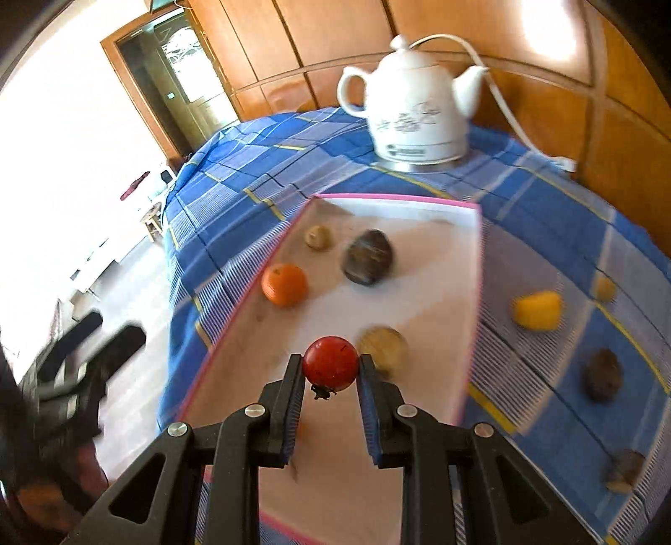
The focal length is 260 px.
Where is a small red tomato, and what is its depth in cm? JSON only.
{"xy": [331, 368], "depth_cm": 10.6}
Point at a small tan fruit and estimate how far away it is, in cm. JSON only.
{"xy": [317, 236], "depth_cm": 25.4}
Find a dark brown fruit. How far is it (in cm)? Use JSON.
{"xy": [368, 257], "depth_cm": 20.8}
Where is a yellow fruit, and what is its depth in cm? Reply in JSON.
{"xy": [537, 310], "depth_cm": 14.7}
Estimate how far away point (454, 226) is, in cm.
23.4
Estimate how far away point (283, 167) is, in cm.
40.9
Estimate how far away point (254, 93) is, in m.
0.885
